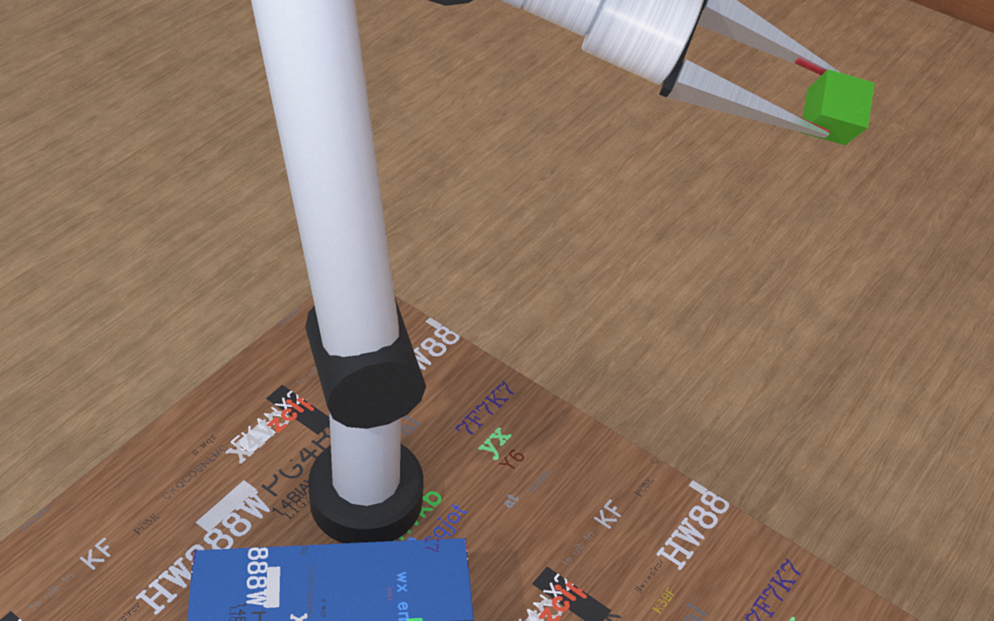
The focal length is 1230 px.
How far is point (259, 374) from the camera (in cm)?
112.7
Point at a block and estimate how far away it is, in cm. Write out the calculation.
Position in the image: (839, 105)
Edges: (828, 140), (846, 75)
Size in pixels = sqrt((846 - 828)**2 + (140 - 75)**2) = 67 px
Actual size ~ 4.6 cm
Distance from the camera = focal length * actual size / size in pixels = 1230 * 4.6 / 67 = 84.4 cm
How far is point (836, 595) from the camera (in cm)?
101.0
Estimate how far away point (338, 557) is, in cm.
91.8
